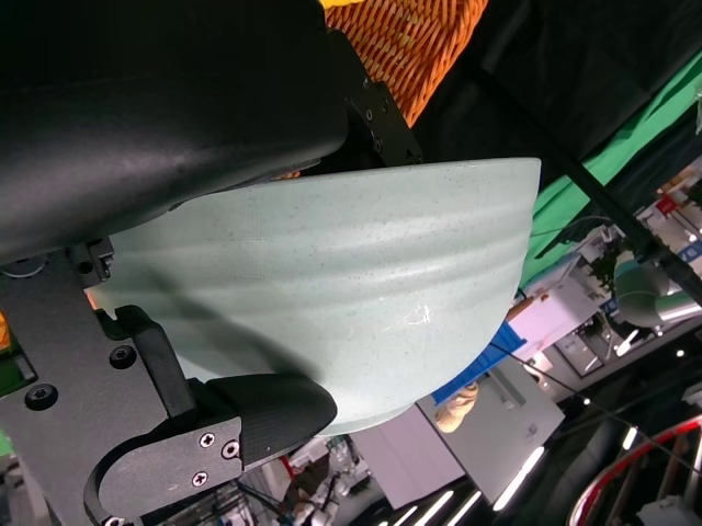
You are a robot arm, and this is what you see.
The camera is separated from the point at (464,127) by 728 mm.
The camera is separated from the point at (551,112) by 653 mm.
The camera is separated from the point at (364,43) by 289 mm.
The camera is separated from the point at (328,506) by 2068 mm.
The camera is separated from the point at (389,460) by 4208 mm.
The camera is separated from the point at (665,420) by 3893 mm.
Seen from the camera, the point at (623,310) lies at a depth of 1155 mm.
